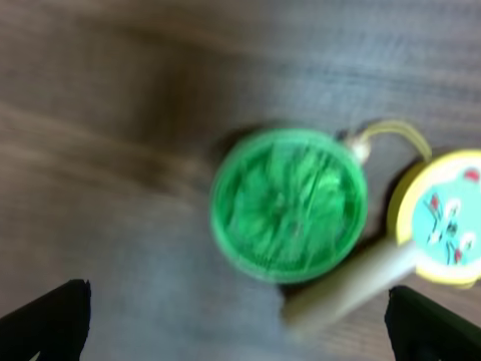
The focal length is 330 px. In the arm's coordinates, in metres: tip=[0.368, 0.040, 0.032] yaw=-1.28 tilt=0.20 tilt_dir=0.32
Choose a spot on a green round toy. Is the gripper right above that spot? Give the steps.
Green round toy: at (290, 201)
Going straight down, the gripper lands at: (238, 268)
Error right in the image ≈ 0.017 m
Error up in the image ≈ 0.024 m
Image right, in the arm's axes = (cos(yaw), sin(yaw)) = (cos(-1.28), sin(-1.28)) = (0.287, -0.958)
Image up, in the arm's axes = (-sin(yaw), cos(yaw)) = (0.958, 0.287)
Move = error right · image right + error up · image up = 0.017 · (0.287, -0.958) + 0.024 · (0.958, 0.287) = (0.028, -0.009) m
Target = tip + move = (0.368, 0.040) + (0.028, -0.009) = (0.396, 0.031) m
Distance to move = √(0.028² + (-0.009)²) = 0.029 m
Lined up (within 0.02 m)? 0.029 ≥ 0.02, so no
